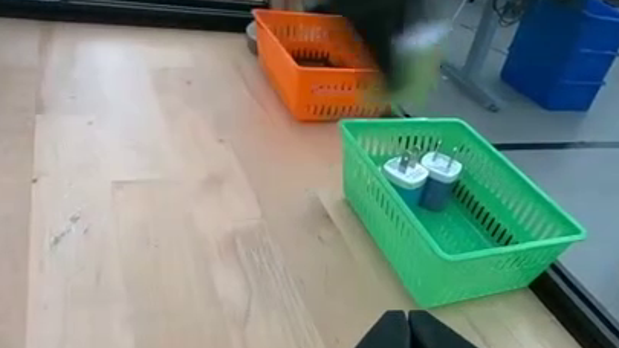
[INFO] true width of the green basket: 16.0 cm
